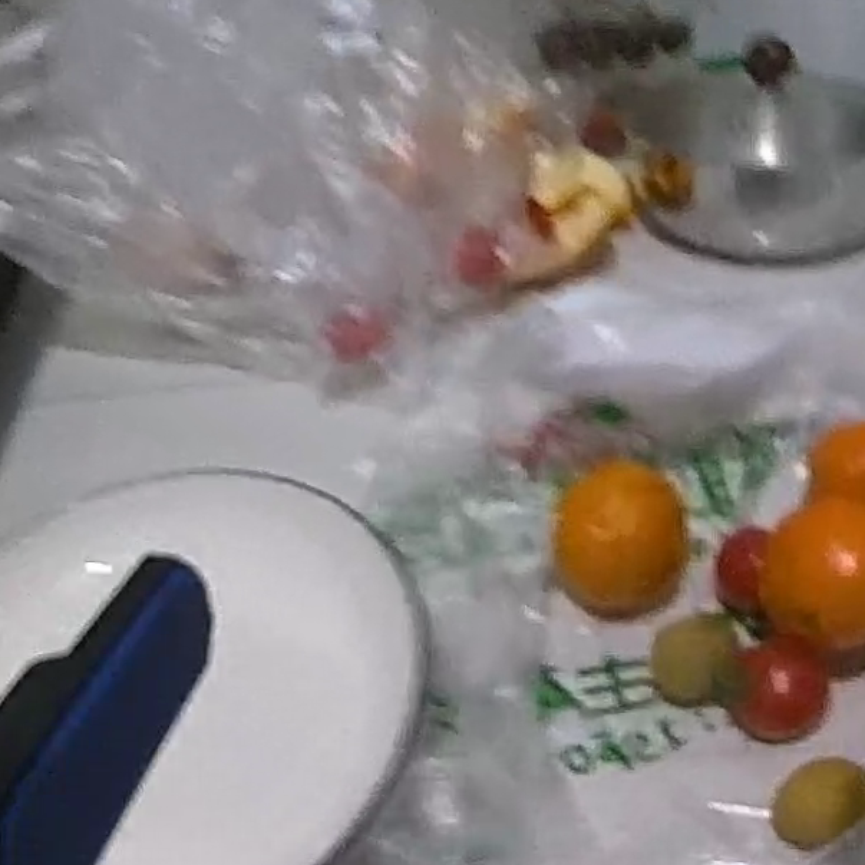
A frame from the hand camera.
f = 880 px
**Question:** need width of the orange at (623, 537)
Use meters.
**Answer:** 0.040 m

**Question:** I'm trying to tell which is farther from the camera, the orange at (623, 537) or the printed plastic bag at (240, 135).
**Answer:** The printed plastic bag

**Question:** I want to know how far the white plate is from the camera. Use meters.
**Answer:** 0.218 m

